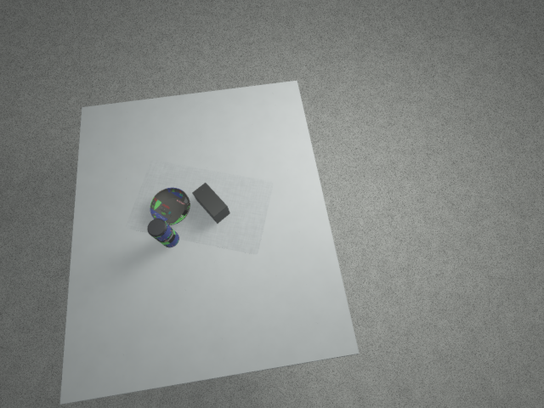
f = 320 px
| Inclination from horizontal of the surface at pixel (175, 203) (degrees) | 1 |
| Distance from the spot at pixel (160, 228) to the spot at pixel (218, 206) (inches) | 7.1 |
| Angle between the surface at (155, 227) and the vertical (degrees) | 90 |
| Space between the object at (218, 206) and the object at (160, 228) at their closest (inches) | 4.4 |
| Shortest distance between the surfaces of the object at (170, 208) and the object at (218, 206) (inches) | 0.7 |
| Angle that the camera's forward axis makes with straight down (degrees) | 21 |
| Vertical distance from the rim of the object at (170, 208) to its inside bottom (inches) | 1.2 |
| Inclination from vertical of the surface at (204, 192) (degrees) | 90 |
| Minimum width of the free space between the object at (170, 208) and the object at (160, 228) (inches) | 0.5 |
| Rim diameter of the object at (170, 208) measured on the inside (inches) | 4.8 |
